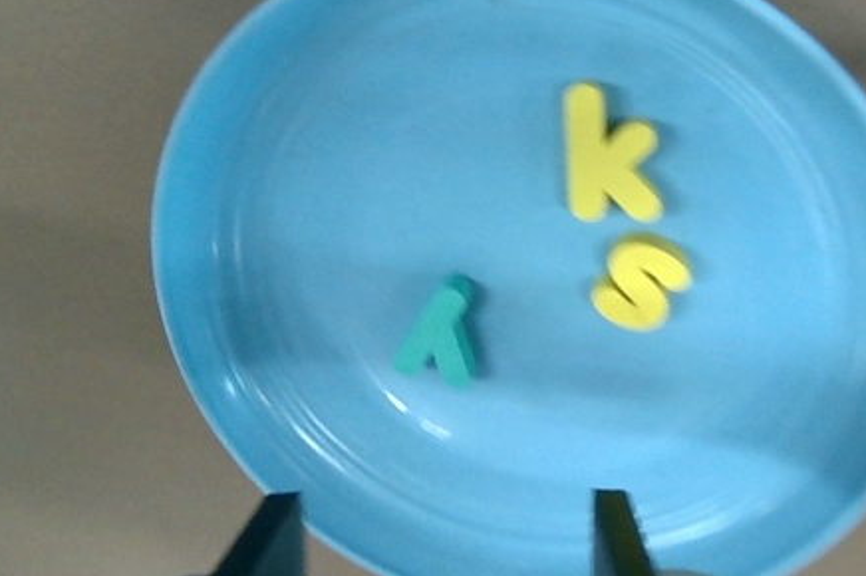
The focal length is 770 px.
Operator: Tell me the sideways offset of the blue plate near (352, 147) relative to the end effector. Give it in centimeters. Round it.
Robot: 3 centimeters left
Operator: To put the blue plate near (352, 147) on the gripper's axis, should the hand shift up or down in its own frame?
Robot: up
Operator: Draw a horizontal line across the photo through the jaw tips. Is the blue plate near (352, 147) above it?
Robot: yes
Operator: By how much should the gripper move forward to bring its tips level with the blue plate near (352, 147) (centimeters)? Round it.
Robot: 4 centimeters
